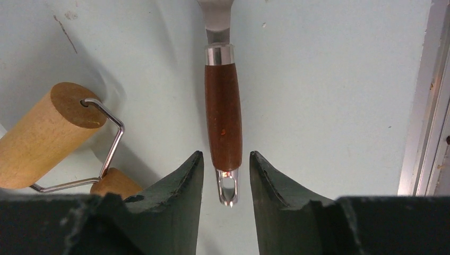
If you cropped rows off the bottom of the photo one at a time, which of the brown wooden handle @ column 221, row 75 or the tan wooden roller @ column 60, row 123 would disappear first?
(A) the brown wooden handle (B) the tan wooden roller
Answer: (B) the tan wooden roller
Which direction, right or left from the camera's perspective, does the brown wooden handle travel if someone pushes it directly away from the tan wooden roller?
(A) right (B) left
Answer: (A) right
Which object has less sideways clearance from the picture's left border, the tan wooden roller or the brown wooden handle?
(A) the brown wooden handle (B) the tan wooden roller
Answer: (B) the tan wooden roller
